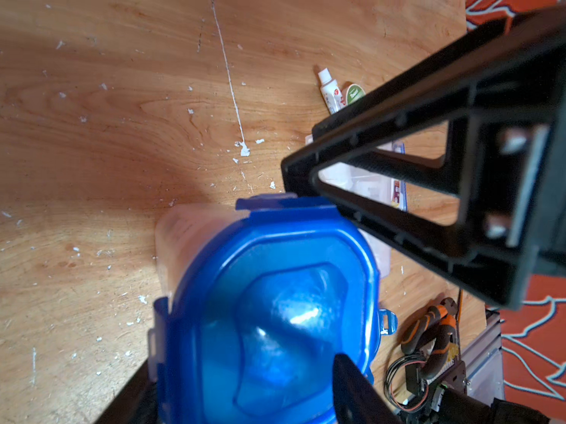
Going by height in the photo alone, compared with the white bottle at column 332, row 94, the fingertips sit lower.
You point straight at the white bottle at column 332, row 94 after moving 9 cm to the right and 8 cm up.
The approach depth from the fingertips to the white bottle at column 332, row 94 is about 25 cm.
